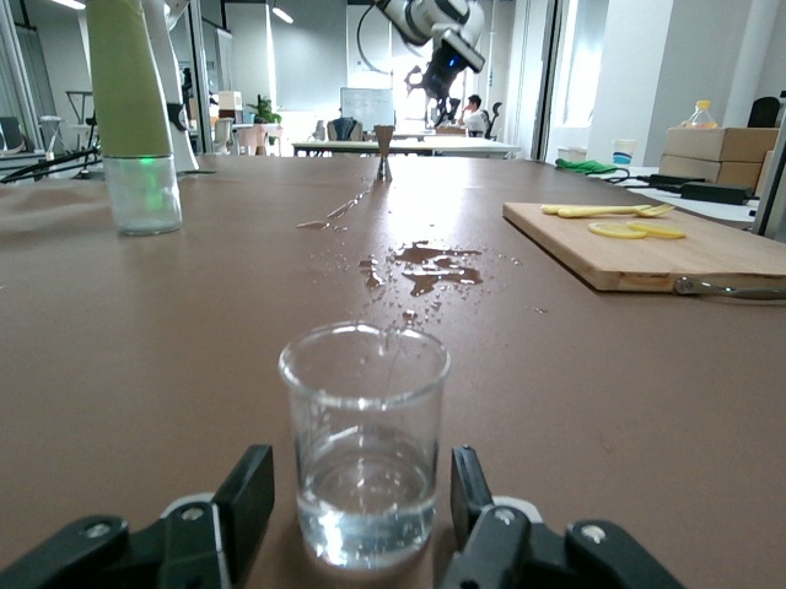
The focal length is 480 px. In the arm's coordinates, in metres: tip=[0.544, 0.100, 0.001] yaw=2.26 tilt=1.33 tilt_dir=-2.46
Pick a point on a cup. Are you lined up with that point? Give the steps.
Cup: pixel (364, 383)
Going straight down, the gripper lands at: (365, 493)
Error right in the image ≈ -0.001 m
Error up in the image ≈ 0.025 m
Image right, in the arm's axes = (cos(yaw), sin(yaw)) = (cos(2.26), sin(2.26)) = (-0.636, 0.772)
Image up, in the arm's axes = (-sin(yaw), cos(yaw)) = (-0.772, -0.636)
Move = error right × image right + error up × image up = -0.001 × (-0.636, 0.772) + 0.025 × (-0.772, -0.636) = (-0.019, -0.017) m
Target = tip + move = (0.544, 0.100) + (-0.019, -0.017) = (0.525, 0.083) m
Distance to move = √((-0.019)² + (-0.017)²) = 0.025 m
Lined up (within 0.02 m)? 0.025 ≥ 0.02, so no
